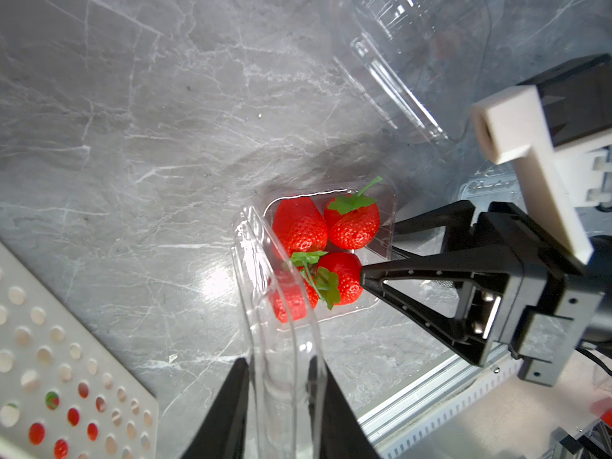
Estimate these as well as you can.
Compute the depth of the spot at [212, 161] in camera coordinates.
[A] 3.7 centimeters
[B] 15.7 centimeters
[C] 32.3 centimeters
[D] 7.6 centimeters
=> [B] 15.7 centimeters
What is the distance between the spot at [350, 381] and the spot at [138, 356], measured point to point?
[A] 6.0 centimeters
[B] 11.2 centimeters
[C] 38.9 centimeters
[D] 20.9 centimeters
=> [D] 20.9 centimeters
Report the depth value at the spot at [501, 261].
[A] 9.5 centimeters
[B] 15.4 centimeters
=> [B] 15.4 centimeters
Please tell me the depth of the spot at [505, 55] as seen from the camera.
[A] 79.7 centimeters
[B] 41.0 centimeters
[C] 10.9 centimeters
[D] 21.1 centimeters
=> [D] 21.1 centimeters
